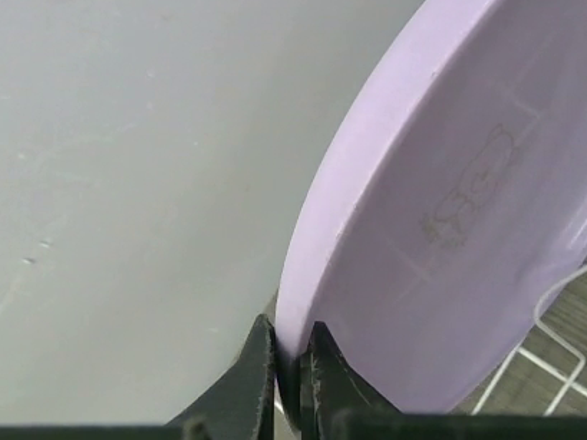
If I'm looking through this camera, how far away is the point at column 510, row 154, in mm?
approx. 151 mm
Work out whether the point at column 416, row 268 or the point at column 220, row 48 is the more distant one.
the point at column 220, row 48
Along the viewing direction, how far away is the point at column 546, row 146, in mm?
approx. 159 mm
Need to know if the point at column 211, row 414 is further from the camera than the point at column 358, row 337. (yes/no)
no
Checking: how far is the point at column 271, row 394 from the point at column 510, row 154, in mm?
approx. 96 mm
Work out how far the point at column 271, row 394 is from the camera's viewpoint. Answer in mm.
approx. 94 mm
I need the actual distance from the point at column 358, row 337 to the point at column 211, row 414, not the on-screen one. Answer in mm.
approx. 80 mm
